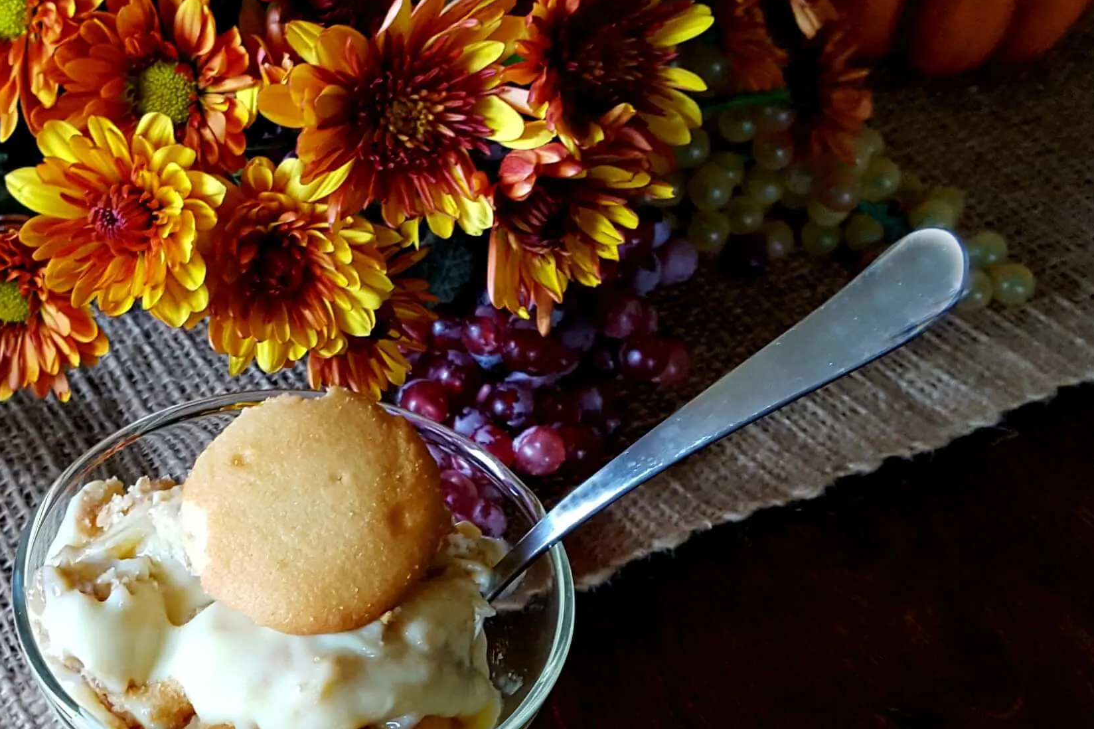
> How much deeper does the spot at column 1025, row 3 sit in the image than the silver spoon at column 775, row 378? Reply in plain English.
The difference in camera distance, the spot at column 1025, row 3 minus the silver spoon at column 775, row 378, is 8.3 inches.
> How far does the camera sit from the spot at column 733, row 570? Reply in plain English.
The spot at column 733, row 570 appears at a camera distance of 17.4 inches.
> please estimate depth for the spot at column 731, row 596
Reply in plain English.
The depth of the spot at column 731, row 596 is 17.1 inches.
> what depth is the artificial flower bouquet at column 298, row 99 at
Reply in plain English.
The artificial flower bouquet at column 298, row 99 sits 14.6 inches from the camera.
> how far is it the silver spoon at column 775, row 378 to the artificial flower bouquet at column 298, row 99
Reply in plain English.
The Euclidean distance from the silver spoon at column 775, row 378 to the artificial flower bouquet at column 298, row 99 measures 4.1 inches.
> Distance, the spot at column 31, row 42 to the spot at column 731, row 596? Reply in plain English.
The distance from the spot at column 31, row 42 to the spot at column 731, row 596 is 7.7 inches.
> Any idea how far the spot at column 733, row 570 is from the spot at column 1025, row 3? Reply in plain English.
A straight line from the spot at column 733, row 570 to the spot at column 1025, row 3 would be 8.9 inches long.
